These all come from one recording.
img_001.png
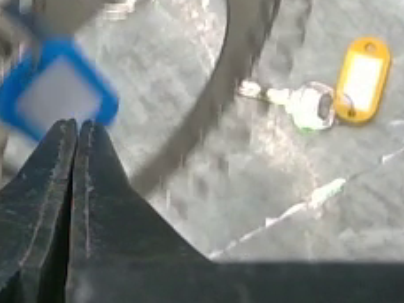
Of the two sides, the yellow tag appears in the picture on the right.
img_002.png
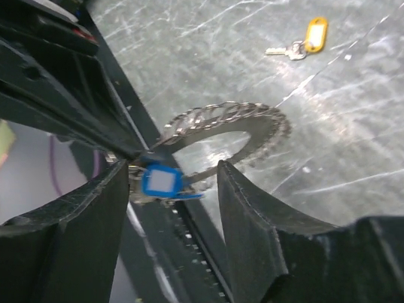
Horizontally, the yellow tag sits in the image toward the right.
